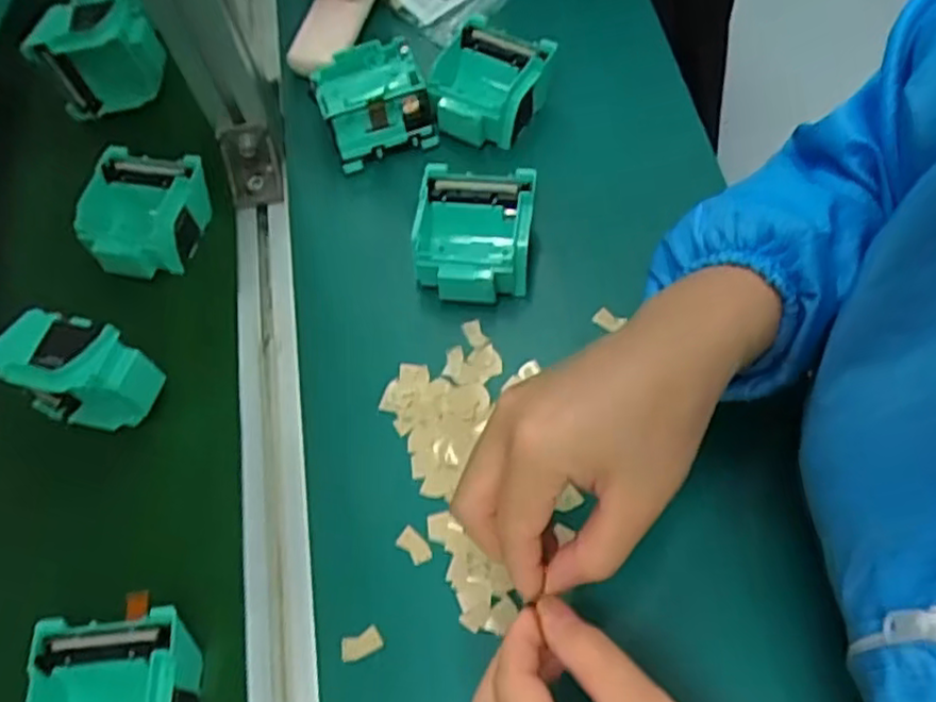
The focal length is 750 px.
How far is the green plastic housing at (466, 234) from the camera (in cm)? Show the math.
Endpoints: (473, 173), (473, 304)
Actual span: about 8.3 cm
Span in pixels = 304 - 173 = 131 px
Depth = focal length * actual span / span in pixels = 750 * 8.3 / 131 = 47.5 cm
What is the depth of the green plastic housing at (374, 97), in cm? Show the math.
Endpoints: (346, 49), (382, 157)
Actual span: about 7.9 cm
Span in pixels = sqrt((382 - 346)^2 + (157 - 49)^2) = 114 px
Depth = focal length * actual span / span in pixels = 750 * 7.9 / 114 = 52.0 cm
